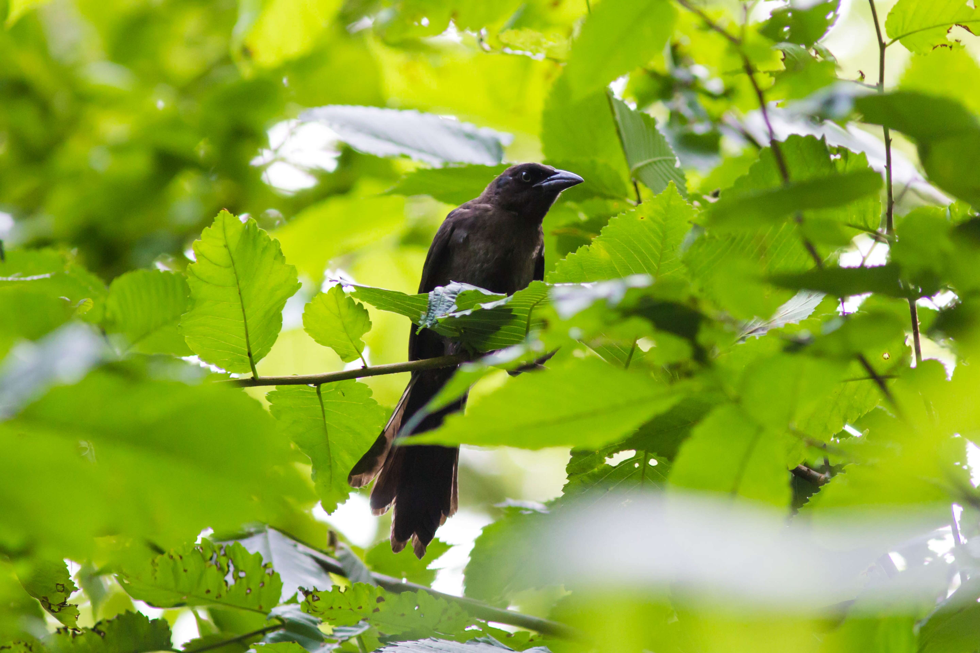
<question>Which of the thin branch near (462, 602) and the green leaf near (559, 409) is the camera farther from?</question>
<answer>thin branch</answer>
<question>How far is point (223, 466) from where the picture was taken, in centimetres? Number only.</question>
<answer>43.1</answer>
<question>If you measured straight from point (250, 446) to the green leaf near (559, 409) with a ruler, what would you get, in centimetres? Number only.</question>
<answer>14.0</answer>
<question>Would point (250, 446) be farther from the viewpoint than point (526, 548)?</question>
<answer>Nope.</answer>
